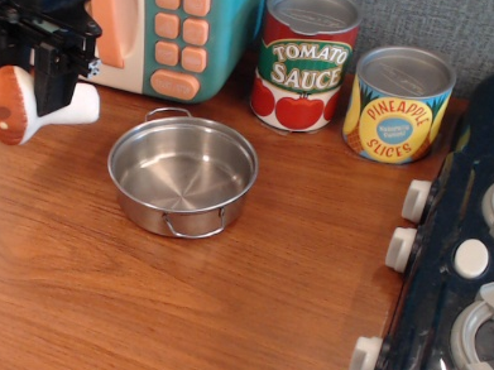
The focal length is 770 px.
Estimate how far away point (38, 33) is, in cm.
47.0
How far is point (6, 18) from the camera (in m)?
0.48
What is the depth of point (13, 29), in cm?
48.0
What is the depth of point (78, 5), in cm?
46.4
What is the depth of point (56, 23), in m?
0.45
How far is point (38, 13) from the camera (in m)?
0.45
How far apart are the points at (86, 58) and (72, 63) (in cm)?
1.1
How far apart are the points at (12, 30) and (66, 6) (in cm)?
4.3
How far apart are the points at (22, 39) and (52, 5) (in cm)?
3.6
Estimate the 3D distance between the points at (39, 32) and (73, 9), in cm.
2.7
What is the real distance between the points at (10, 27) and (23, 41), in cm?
1.3
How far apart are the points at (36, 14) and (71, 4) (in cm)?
2.6
